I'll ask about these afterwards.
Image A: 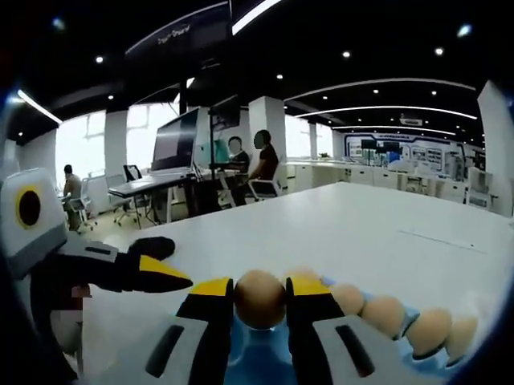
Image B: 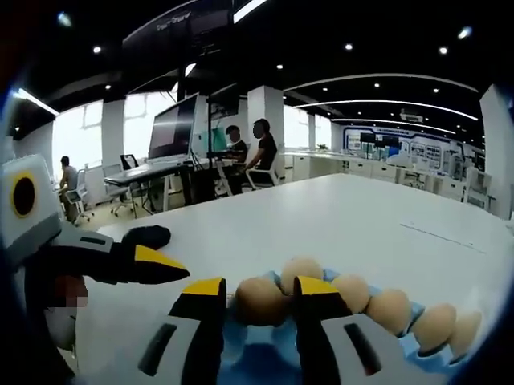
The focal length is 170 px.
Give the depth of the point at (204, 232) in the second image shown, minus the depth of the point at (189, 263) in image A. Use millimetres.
59 mm

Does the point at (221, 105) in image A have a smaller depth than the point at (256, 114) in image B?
yes

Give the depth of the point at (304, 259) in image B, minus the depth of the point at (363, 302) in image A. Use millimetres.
49 mm

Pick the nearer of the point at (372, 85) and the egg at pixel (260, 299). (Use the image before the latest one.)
the egg at pixel (260, 299)

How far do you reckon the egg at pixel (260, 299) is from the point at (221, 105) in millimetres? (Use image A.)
about 1870 mm

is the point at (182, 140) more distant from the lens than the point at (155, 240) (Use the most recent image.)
yes

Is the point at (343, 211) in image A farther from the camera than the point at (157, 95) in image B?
no

